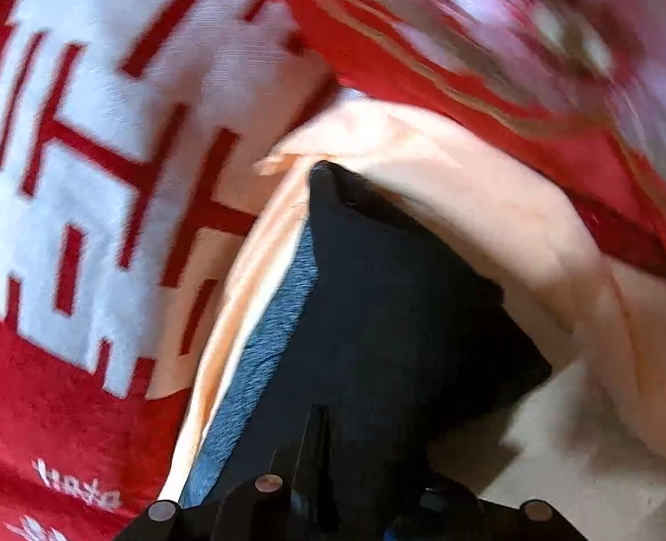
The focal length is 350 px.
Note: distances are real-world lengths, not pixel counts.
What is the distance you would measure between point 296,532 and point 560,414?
4.55 inches

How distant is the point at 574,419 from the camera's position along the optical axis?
0.356 feet

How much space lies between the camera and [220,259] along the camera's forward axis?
26.1 cm

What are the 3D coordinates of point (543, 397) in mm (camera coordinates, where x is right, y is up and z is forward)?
(89, -51, 121)

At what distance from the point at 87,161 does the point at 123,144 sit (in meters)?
0.028

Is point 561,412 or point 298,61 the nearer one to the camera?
point 561,412

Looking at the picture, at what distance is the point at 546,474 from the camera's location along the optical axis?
0.109 metres

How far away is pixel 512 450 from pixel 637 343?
72 mm

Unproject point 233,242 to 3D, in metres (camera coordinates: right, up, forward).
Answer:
(-0.075, 0.023, 0.259)

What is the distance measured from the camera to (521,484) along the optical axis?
115 millimetres

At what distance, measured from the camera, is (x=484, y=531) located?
5.0 cm

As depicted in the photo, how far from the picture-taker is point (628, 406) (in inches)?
3.55

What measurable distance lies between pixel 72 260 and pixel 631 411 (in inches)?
13.26

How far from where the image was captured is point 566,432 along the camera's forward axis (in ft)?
0.358

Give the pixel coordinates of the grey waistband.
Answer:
(264, 350)

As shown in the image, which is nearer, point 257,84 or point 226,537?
point 226,537

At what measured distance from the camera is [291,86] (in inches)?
8.69

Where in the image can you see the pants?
[385,293]

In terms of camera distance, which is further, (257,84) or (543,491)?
(257,84)
